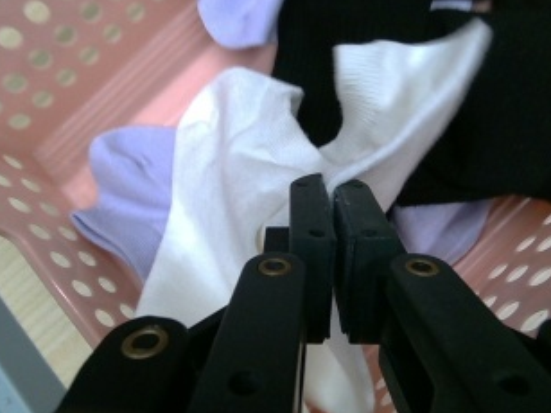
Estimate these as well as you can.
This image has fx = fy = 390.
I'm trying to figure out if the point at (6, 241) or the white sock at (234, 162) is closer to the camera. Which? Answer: The white sock at (234, 162).
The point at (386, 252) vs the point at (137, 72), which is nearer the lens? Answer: the point at (386, 252)
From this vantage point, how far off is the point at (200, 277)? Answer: I'd say 0.164 m.
